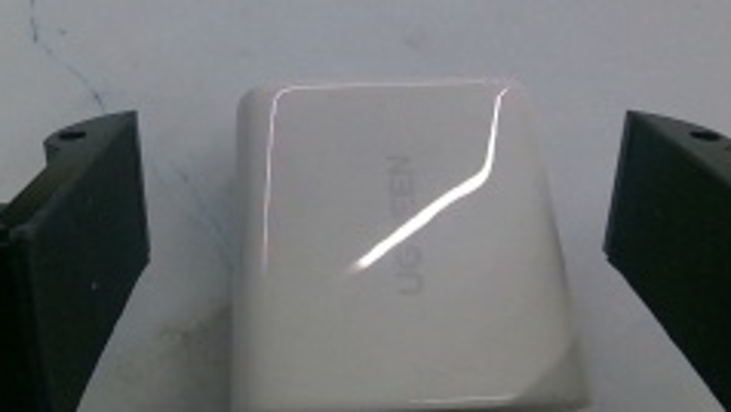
| required jaw opening for the glossy white plastic plug-in charger (centimeters) | 4 |
| the glossy white plastic plug-in charger depth (centimeters) | 9 |
